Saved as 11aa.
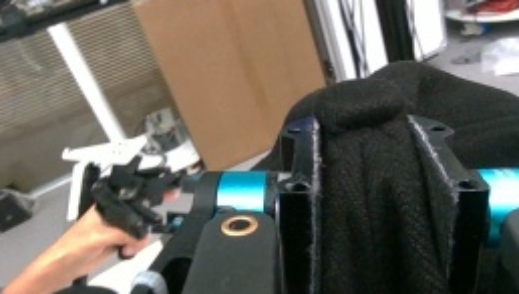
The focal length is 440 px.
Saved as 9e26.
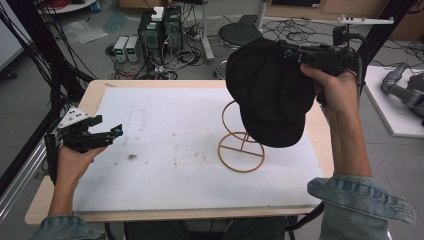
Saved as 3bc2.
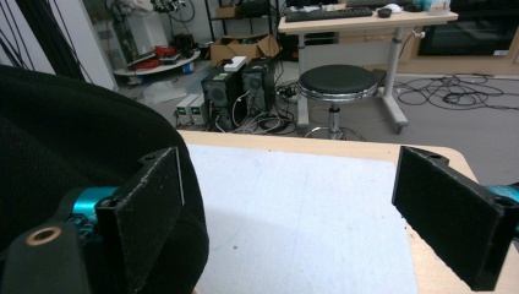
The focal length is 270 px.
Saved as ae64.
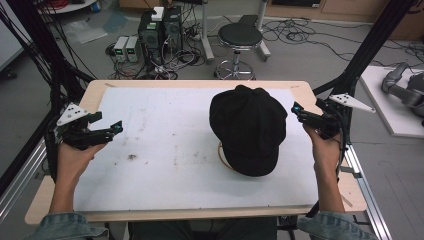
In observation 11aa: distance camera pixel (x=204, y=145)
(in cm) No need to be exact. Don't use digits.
two hundred twelve centimetres

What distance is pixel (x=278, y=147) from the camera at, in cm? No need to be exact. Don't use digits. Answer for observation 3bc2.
forty-eight centimetres

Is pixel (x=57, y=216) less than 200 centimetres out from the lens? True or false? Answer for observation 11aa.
false

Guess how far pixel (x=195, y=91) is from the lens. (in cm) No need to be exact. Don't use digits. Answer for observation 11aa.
two hundred one centimetres

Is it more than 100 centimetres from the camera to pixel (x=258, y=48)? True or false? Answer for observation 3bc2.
true

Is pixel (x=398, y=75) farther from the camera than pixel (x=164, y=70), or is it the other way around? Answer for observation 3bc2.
pixel (x=164, y=70)

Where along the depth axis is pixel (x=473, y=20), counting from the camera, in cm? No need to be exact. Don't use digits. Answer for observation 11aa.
two hundred sixty-two centimetres

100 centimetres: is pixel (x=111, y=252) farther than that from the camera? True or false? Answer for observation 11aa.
false

